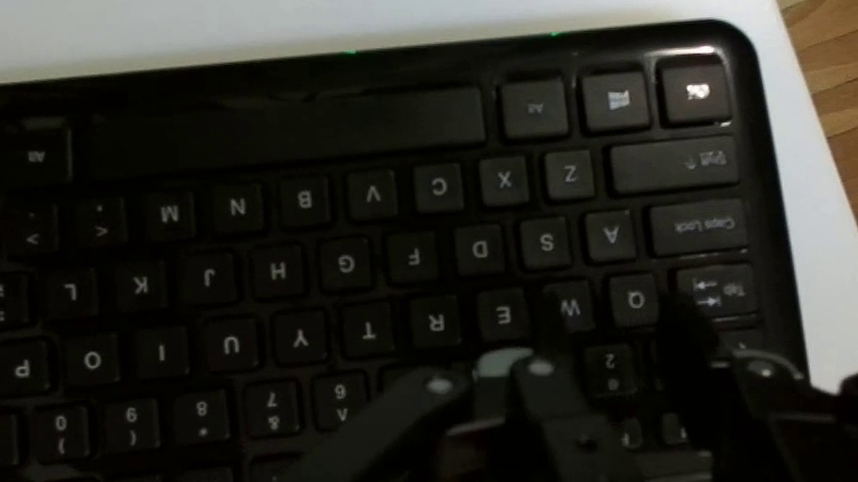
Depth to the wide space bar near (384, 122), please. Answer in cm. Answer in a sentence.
The wide space bar near (384, 122) sits 19.8 centimetres from the camera.

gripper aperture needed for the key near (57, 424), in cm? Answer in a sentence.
Width-wise, the key near (57, 424) comes in at 1.5 centimetres.

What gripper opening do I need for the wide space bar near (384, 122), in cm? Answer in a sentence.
Measured across, the wide space bar near (384, 122) comes to 1.8 centimetres.

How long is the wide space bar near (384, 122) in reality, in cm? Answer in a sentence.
Measured end to end, the wide space bar near (384, 122) is approximately 11.4 centimetres.

